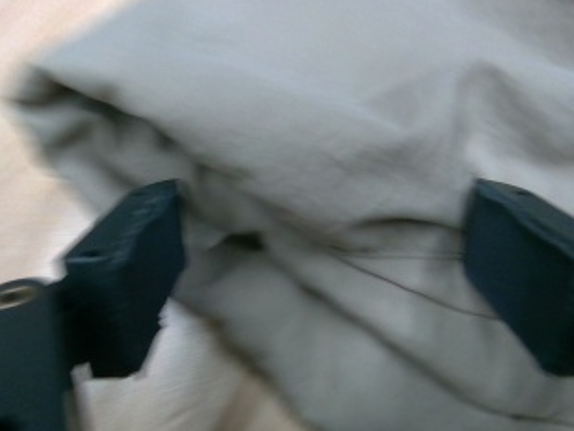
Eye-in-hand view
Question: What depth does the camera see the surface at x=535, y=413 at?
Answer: Around 8.9 centimeters.

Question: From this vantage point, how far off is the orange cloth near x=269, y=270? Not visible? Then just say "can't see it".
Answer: can't see it

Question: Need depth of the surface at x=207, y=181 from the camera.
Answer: Roughly 10.7 centimeters from the viewpoint.

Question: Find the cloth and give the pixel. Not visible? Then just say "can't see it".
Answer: x=322, y=177

